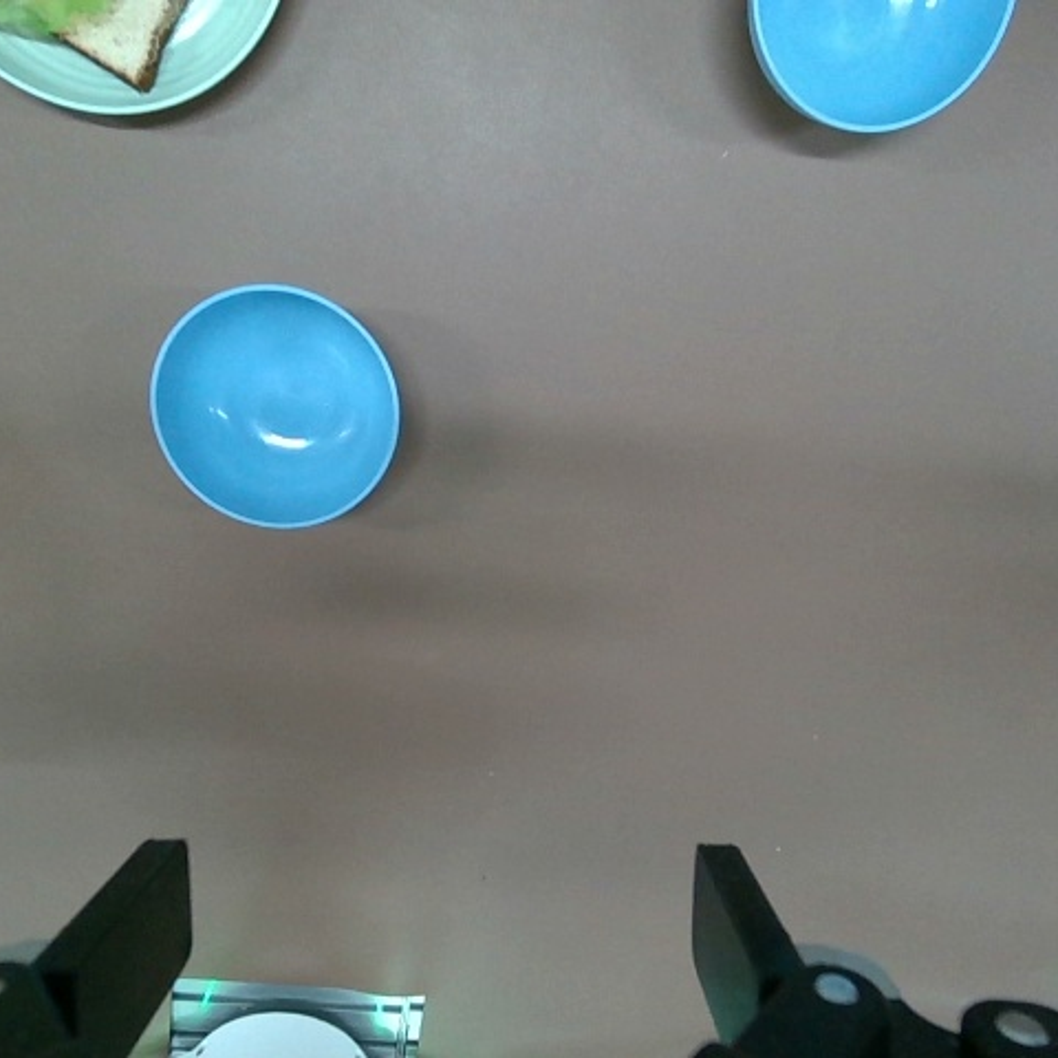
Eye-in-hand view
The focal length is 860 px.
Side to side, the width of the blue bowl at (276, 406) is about 5.2 in.
